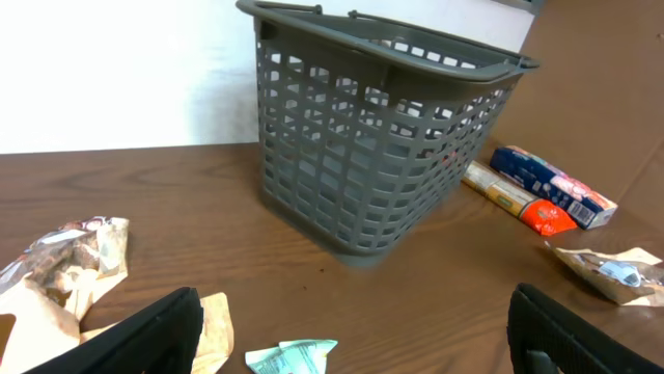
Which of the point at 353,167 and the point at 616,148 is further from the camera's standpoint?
the point at 616,148

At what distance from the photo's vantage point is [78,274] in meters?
0.327

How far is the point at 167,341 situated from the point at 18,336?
0.266 meters

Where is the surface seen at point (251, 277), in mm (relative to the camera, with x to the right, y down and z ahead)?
(-98, 108, 401)

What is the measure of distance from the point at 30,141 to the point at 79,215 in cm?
19.4

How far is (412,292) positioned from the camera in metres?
0.435

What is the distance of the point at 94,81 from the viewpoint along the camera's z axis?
20.24 inches

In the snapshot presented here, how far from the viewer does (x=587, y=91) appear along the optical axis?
0.837 m

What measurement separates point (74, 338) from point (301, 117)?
28.1 centimetres

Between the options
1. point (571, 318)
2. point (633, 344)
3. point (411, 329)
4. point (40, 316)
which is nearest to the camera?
point (571, 318)

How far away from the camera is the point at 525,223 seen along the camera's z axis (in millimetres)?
643

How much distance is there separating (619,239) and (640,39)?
17.74 inches

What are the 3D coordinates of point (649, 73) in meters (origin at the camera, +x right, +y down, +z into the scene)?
(0.696, -0.251, 0.736)

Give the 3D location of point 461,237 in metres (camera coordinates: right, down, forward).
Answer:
(0.213, 0.084, 0.563)

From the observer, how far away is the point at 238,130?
2.211 ft

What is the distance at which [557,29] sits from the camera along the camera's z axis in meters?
0.878

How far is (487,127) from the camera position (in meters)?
0.500

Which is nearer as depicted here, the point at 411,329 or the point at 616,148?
the point at 411,329

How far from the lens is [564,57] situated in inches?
34.32

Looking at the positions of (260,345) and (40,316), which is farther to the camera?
(260,345)

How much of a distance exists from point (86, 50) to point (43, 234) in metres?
0.275

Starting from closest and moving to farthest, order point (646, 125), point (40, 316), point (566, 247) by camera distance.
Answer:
point (40, 316)
point (566, 247)
point (646, 125)

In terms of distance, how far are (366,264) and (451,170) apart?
177 mm
